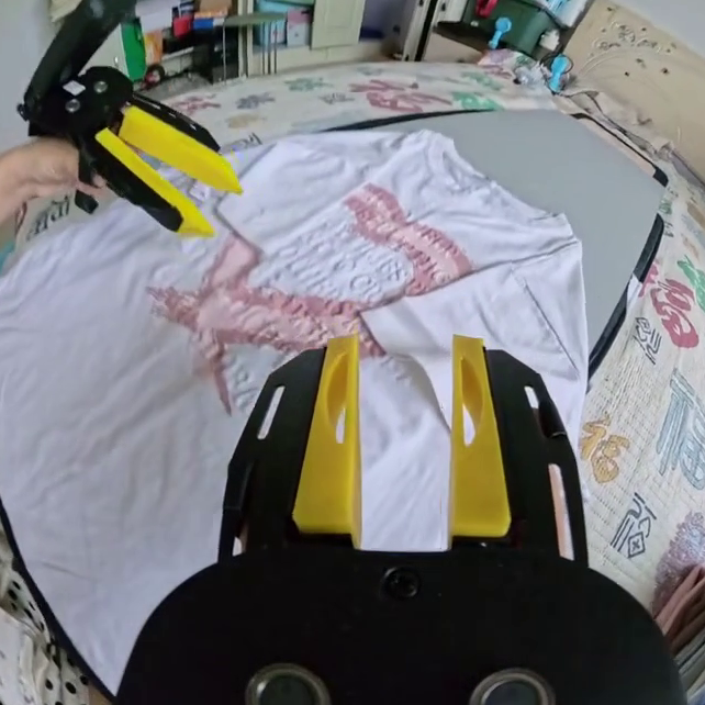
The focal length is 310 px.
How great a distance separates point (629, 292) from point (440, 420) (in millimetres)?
481

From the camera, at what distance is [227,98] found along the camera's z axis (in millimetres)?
650

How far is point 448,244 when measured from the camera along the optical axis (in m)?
0.41

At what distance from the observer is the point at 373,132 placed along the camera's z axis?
0.55 metres

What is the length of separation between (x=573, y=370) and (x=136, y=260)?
0.62 meters

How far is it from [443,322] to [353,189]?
0.27 meters

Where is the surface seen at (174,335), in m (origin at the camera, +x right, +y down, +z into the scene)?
(-0.208, -0.019, 0.333)

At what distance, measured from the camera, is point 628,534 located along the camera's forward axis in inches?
10.32

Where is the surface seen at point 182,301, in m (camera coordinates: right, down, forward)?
(-0.209, -0.060, 0.352)

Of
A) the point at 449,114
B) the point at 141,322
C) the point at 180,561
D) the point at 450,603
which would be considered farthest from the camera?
the point at 449,114

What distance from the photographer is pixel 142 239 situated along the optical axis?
1.297ft

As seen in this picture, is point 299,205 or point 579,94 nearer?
point 299,205

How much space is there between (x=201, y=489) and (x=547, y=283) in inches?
20.16

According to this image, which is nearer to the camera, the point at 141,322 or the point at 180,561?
the point at 180,561

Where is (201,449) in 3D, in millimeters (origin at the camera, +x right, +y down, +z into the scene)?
(-151, 94, 282)

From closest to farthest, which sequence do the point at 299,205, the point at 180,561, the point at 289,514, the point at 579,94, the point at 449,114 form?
the point at 289,514
the point at 180,561
the point at 299,205
the point at 449,114
the point at 579,94

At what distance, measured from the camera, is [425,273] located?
1.264 feet

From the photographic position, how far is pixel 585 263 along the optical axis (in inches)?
17.01

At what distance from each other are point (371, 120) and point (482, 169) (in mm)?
294

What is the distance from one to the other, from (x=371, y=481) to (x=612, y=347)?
0.43 meters

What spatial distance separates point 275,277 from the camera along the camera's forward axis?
37.0cm

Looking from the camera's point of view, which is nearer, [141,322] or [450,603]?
[450,603]

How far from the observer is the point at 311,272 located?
374mm
